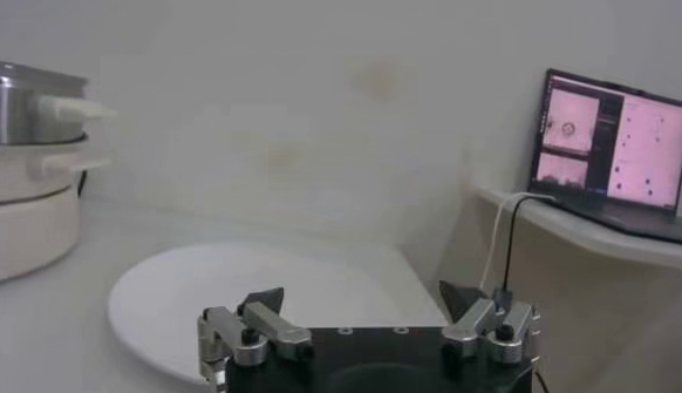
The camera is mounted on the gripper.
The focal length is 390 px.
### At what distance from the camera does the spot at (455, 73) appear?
The spot at (455, 73) sits about 0.762 m away.

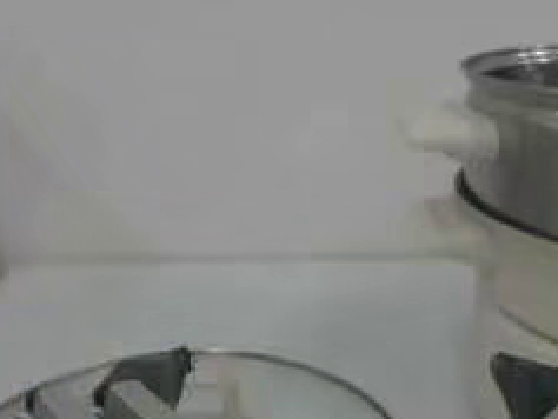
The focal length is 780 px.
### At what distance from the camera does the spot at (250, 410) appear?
The spot at (250, 410) sits about 0.526 m away.

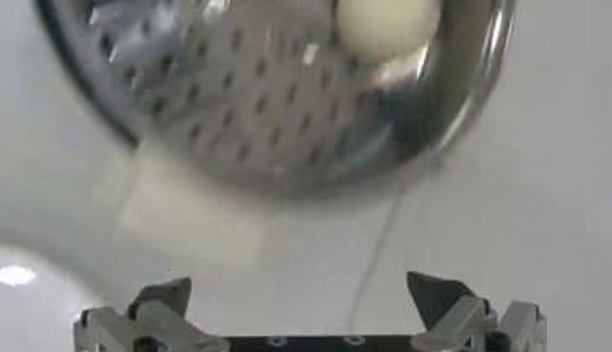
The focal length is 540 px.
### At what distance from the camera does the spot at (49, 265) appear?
The spot at (49, 265) sits about 0.402 m away.

